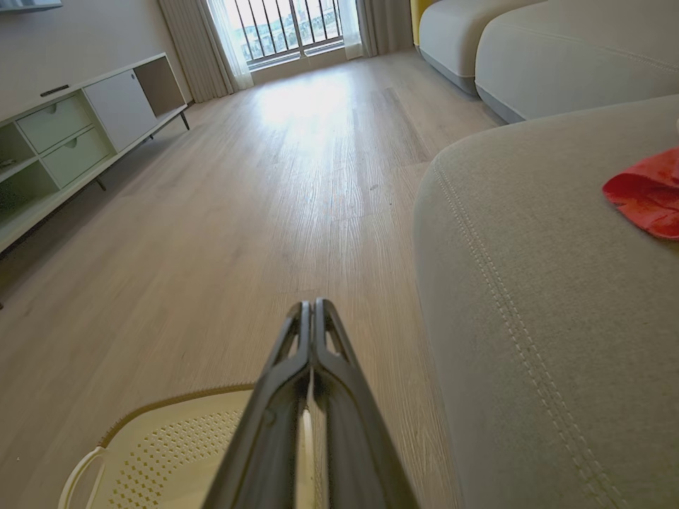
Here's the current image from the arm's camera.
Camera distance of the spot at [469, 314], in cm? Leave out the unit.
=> 31.9
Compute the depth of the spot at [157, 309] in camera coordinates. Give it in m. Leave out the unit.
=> 0.872
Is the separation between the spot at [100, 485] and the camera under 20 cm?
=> No.
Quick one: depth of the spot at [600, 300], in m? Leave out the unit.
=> 0.224
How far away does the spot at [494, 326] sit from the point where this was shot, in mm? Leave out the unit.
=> 274
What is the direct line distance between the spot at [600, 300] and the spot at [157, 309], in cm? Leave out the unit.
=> 91.0
